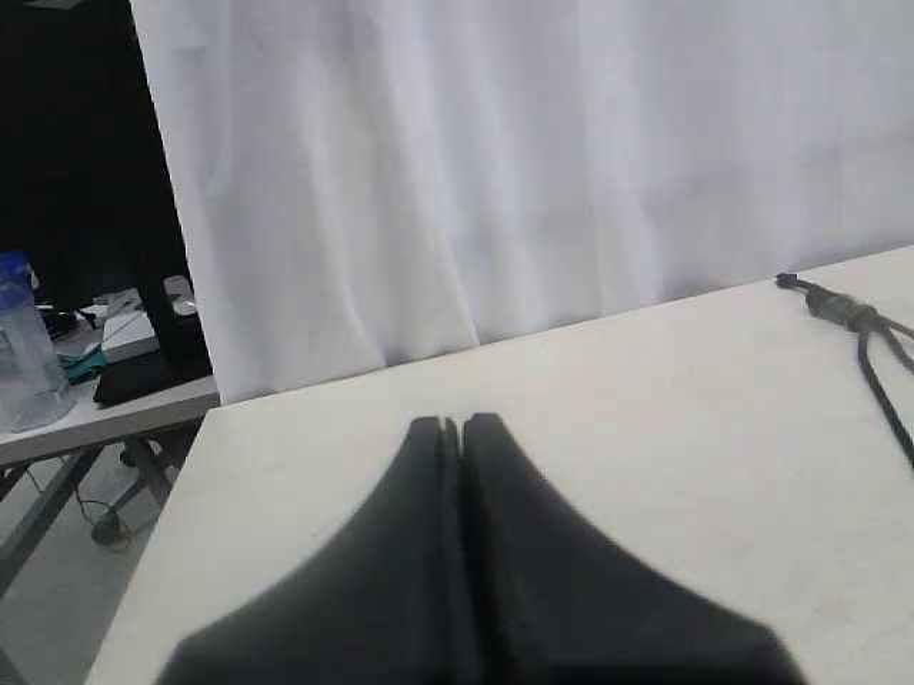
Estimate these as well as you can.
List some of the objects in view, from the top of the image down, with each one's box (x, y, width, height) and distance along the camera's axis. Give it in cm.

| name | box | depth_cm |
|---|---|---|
| white curtain | [133, 0, 781, 402] | 64.3 |
| black monitor | [0, 0, 209, 377] | 76.1 |
| black cable | [857, 328, 57, 140] | 46.3 |

